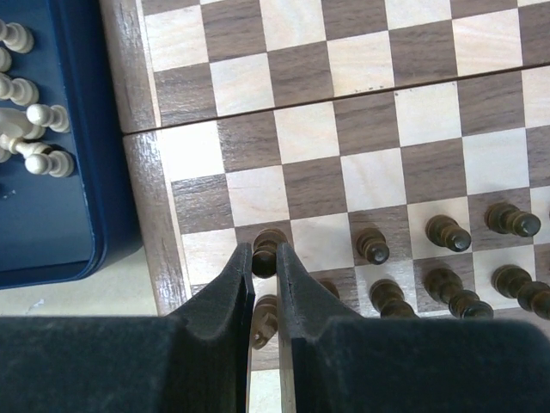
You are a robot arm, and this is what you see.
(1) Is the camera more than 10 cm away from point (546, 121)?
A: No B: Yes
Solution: B: Yes
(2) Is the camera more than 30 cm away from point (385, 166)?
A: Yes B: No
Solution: B: No
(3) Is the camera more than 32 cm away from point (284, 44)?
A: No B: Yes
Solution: A: No
